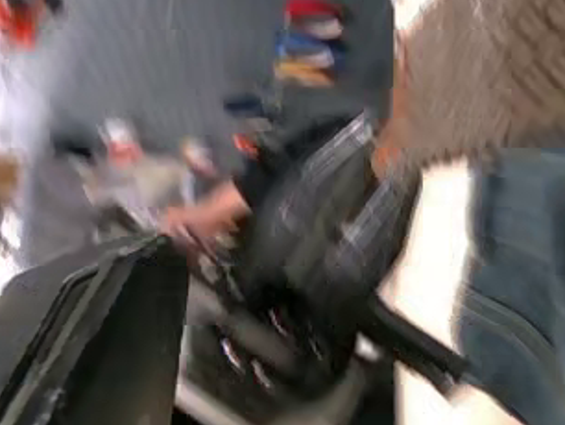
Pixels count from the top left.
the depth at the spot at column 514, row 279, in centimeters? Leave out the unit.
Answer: 30.2
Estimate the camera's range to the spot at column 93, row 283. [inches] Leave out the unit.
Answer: 3.1
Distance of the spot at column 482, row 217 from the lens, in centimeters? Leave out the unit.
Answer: 33.5
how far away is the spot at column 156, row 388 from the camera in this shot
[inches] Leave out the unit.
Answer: 3.5
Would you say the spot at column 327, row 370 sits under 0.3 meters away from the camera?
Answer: Yes.
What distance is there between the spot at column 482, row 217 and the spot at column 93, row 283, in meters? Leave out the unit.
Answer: 0.281
